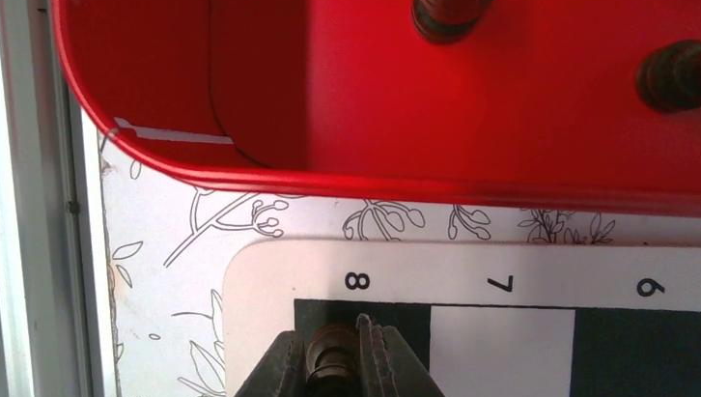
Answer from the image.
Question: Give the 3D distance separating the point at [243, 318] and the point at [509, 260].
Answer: It comes to 7.4 cm.

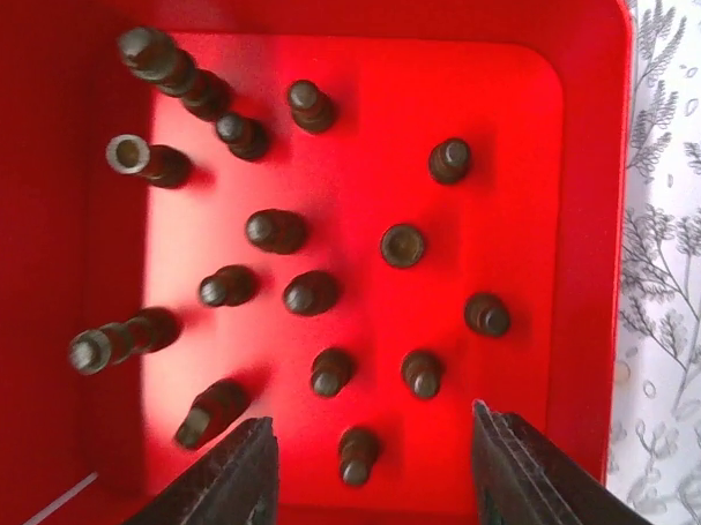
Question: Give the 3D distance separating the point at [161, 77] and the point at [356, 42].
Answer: It comes to 7.6 cm.

